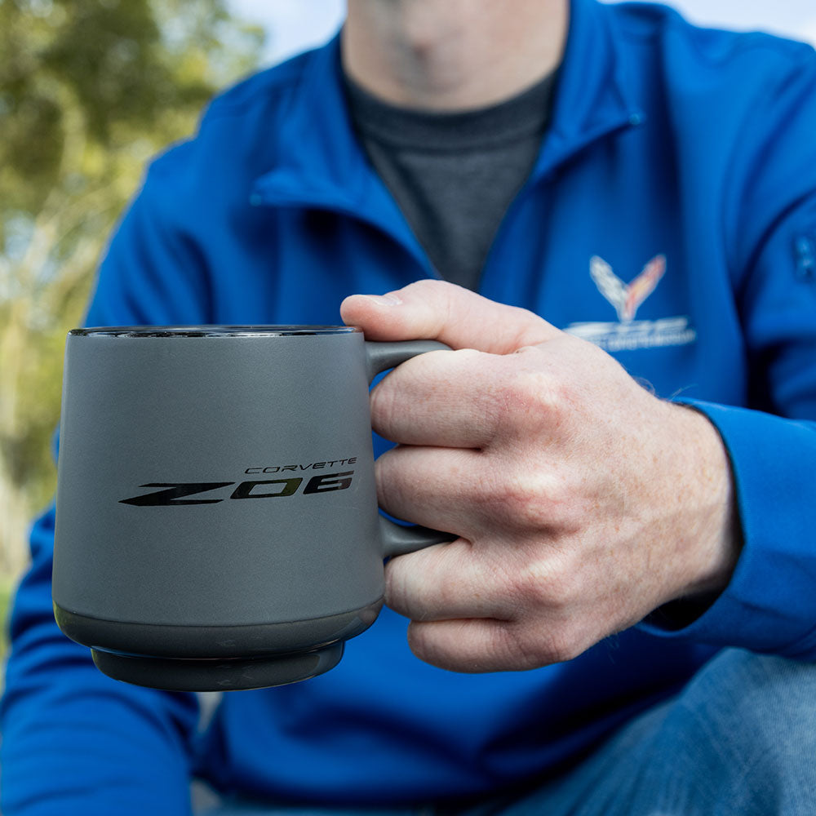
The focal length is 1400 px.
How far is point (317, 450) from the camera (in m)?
0.371
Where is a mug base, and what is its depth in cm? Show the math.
Position in the image: (218, 670)
Edge pixels: (100, 670), (335, 665)
Size in the image = √((335 - 100)² + (670 - 665)²) = 235 px
Real size ≈ 6.4 cm
Distance = focal length · real size / size in the image = 1400 · 6.4 / 235 = 38.1 cm
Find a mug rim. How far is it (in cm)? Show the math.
Position in the image: (212, 330)
Edge pixels: (68, 333), (359, 330)
Size in the image = √((359 - 68)² + (333 - 330)²) = 291 px
Real size ≈ 7.7 cm
Distance = focal length · real size / size in the image = 1400 · 7.7 / 291 = 37.0 cm
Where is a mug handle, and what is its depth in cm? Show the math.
Position in the image: (375, 366)
Edge pixels: (395, 342), (410, 551)
Size in the image = √((410 - 395)² + (551 - 342)²) = 210 px
Real size ≈ 6.0 cm
Distance = focal length · real size / size in the image = 1400 · 6.0 / 210 = 40.0 cm
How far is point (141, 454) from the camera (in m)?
0.364
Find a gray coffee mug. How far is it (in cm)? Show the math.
Position in the image: (219, 499)
Edge pixels: (187, 689), (252, 326)
Size in the image = √((252 - 187)² + (689 - 326)²) = 369 px
Real size ≈ 9.6 cm
Distance = focal length · real size / size in the image = 1400 · 9.6 / 369 = 36.4 cm
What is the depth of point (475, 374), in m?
0.393
